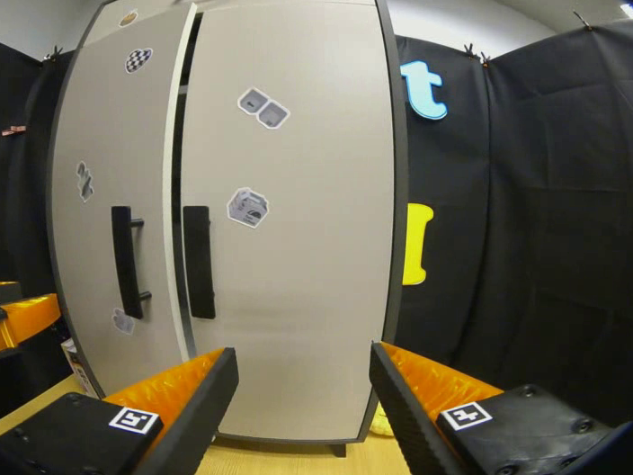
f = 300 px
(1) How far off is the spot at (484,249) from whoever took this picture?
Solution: Looks like 107.3 centimeters.
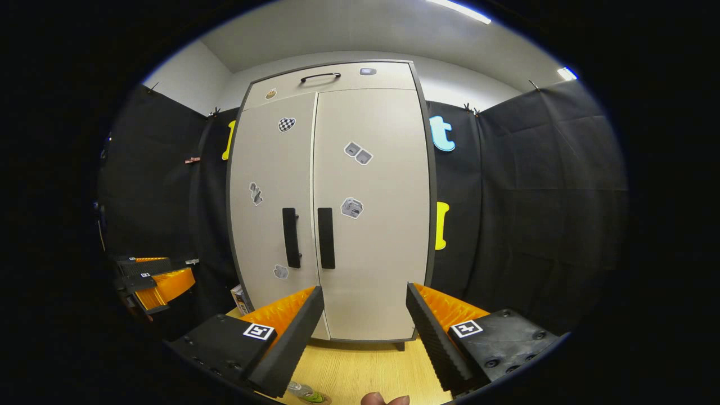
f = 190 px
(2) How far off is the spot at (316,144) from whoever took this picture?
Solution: Looks like 36.0 centimeters.
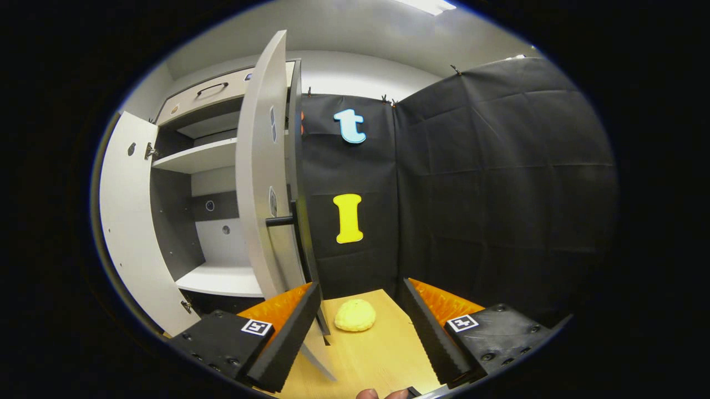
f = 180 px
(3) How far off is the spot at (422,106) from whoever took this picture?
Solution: Looks like 90.3 centimeters.
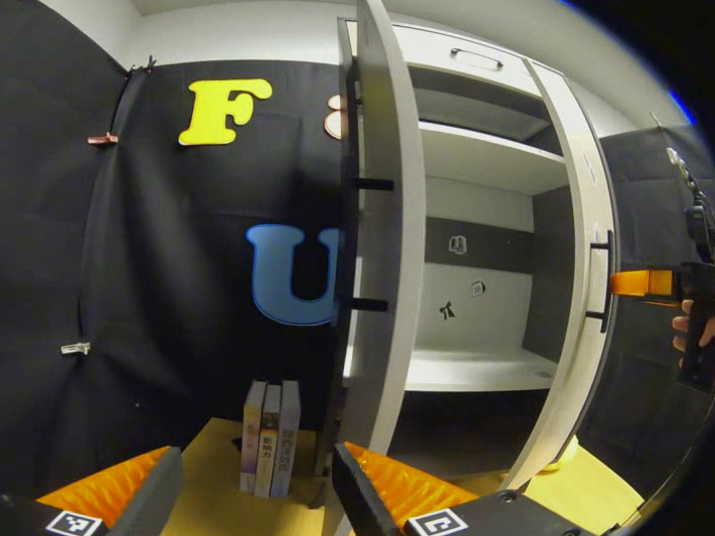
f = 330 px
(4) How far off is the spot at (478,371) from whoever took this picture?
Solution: Looks like 54.9 centimeters.
